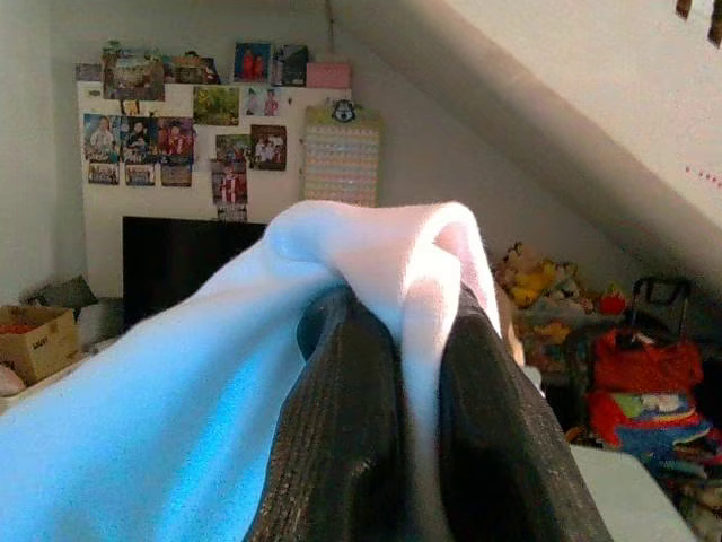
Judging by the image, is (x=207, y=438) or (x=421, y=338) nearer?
(x=421, y=338)

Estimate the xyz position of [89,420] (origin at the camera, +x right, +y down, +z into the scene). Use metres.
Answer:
(-0.049, 0.028, 0.083)

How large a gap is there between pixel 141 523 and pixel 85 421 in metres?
0.02

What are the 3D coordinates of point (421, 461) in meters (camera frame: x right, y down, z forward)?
(0.008, 0.027, 0.063)

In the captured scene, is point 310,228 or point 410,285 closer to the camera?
point 410,285

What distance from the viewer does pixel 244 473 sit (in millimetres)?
89

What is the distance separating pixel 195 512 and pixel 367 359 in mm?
50

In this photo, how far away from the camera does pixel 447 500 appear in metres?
0.06

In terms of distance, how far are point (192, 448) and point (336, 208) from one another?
0.183 feet

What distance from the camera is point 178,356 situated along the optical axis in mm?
90

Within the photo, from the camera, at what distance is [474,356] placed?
6.5 cm

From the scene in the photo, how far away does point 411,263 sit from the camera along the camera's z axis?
72 mm

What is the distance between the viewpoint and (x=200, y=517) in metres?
0.09

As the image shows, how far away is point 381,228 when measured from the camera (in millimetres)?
84

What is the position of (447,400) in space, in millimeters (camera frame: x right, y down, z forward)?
(12, 18, 62)

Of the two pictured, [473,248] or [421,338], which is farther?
[473,248]

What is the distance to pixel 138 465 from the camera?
82 millimetres

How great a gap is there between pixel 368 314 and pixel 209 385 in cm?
3.9

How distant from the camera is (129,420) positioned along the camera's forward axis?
0.08 m
